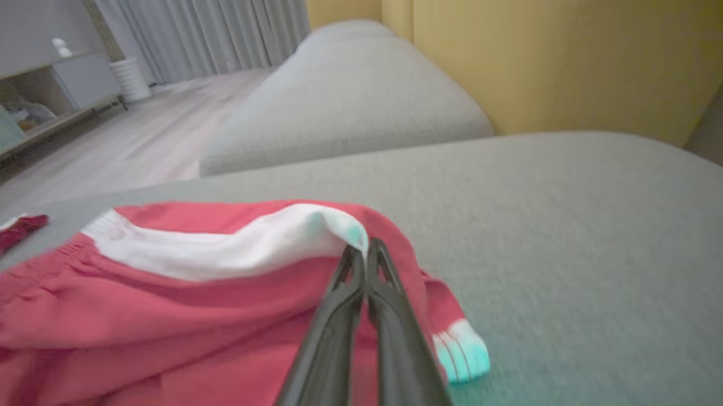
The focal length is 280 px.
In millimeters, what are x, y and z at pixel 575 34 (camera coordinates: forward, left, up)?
(365, -292, 263)

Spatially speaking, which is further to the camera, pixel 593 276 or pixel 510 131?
pixel 510 131

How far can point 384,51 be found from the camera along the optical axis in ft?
2.94

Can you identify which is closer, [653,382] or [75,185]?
[653,382]

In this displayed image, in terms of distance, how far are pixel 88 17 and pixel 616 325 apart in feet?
12.85

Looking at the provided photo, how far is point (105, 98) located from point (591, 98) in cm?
307.2

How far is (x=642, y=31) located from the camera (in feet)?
1.13

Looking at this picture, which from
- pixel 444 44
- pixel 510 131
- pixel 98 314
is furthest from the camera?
pixel 444 44

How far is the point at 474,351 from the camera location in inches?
4.78

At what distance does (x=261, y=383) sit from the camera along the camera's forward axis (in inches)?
4.39

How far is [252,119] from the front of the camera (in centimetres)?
53.3

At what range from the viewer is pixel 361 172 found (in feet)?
0.93

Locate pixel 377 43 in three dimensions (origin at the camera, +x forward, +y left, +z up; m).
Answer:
(1.058, -0.058, 0.702)

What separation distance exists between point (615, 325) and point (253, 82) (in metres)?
3.02

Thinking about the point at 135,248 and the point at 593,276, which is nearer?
the point at 135,248

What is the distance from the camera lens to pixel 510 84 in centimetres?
48.8

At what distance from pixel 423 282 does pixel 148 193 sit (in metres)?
0.33

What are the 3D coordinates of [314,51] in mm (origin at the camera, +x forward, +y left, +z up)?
(1066, 184, 680)

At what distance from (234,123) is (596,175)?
0.57 m

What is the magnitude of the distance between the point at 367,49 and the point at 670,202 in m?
0.96

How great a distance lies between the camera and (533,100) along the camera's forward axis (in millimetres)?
450

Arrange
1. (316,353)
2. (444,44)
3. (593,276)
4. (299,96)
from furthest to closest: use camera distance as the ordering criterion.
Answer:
1. (444,44)
2. (299,96)
3. (593,276)
4. (316,353)

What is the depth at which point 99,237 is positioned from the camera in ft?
0.45
